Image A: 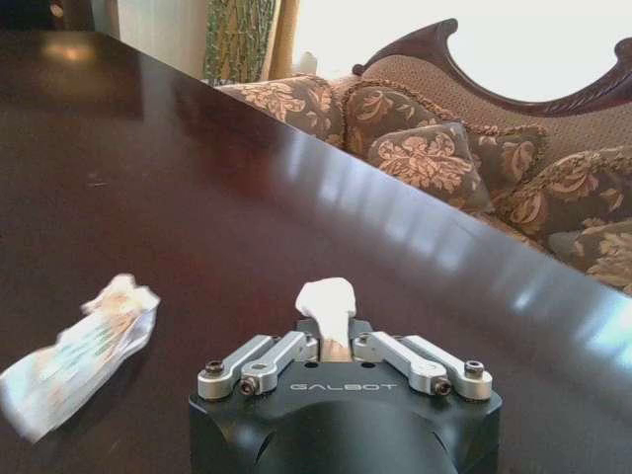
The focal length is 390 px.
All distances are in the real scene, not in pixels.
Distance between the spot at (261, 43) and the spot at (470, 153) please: around 1.64 meters
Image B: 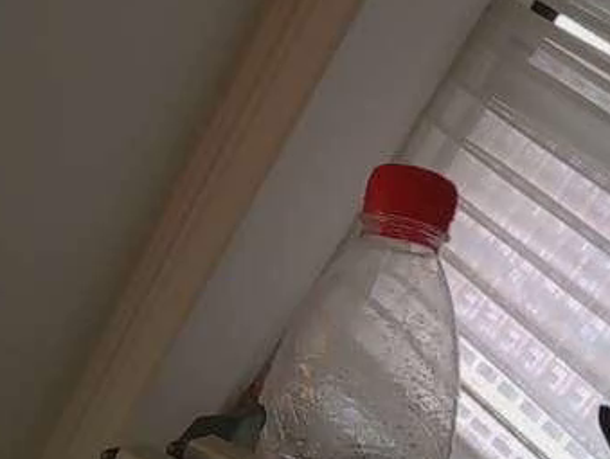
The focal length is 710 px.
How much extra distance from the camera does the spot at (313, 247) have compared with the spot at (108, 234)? around 0.50 meters
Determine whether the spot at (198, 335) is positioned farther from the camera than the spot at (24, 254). yep
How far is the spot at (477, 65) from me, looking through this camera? around 2.68 meters
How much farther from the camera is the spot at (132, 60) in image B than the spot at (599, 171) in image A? 0.79 meters
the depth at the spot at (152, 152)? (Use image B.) around 2.10 meters
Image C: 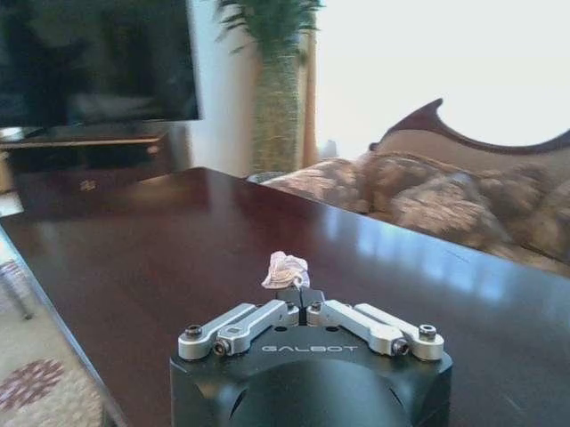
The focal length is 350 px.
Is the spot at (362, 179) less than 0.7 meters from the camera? nope
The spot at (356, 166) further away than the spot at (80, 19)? nope
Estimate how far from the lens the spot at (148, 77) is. around 2.23 meters
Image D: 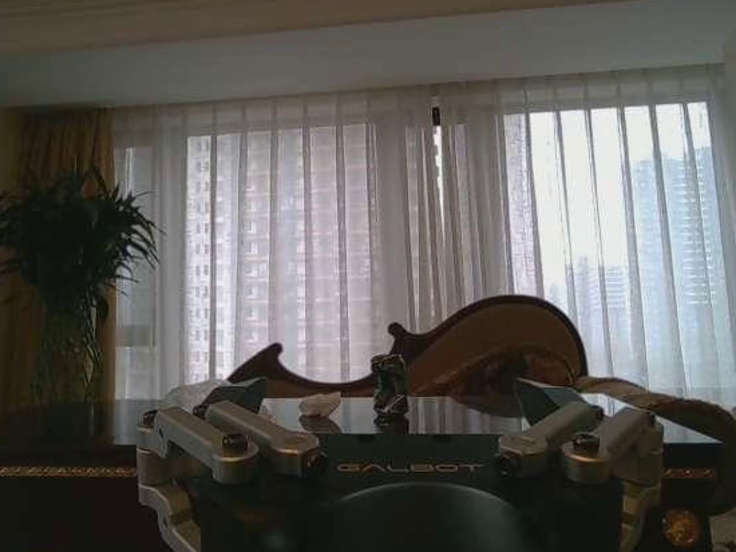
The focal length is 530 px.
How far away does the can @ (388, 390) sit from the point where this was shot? around 0.86 meters
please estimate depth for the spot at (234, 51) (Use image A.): around 2.45 meters
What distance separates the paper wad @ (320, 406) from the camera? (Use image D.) around 0.87 meters
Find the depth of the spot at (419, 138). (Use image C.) around 1.66 meters
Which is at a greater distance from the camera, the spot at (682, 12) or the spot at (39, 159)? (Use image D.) the spot at (39, 159)
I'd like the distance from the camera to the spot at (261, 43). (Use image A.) around 2.33 meters
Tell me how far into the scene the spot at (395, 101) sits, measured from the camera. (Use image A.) around 1.35 meters
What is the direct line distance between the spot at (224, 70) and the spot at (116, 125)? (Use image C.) around 0.91 meters
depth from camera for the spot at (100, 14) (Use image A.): around 2.12 meters
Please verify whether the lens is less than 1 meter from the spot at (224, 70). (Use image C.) nope
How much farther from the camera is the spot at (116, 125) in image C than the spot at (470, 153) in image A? 1.14 meters
